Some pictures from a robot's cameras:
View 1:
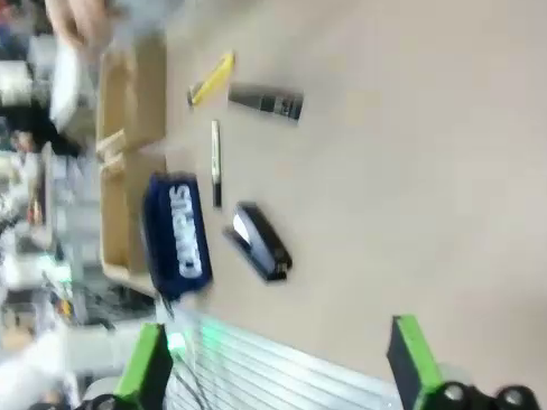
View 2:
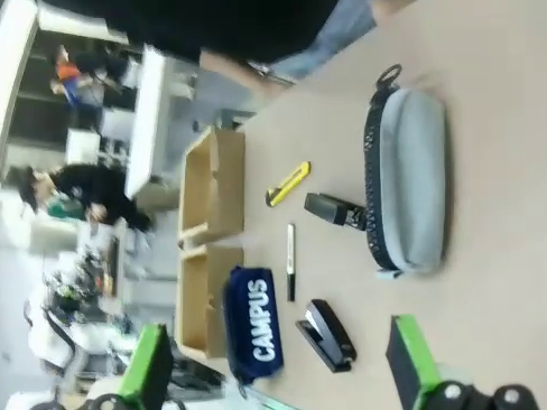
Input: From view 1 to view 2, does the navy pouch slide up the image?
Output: no
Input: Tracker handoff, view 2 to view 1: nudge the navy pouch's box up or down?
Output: up
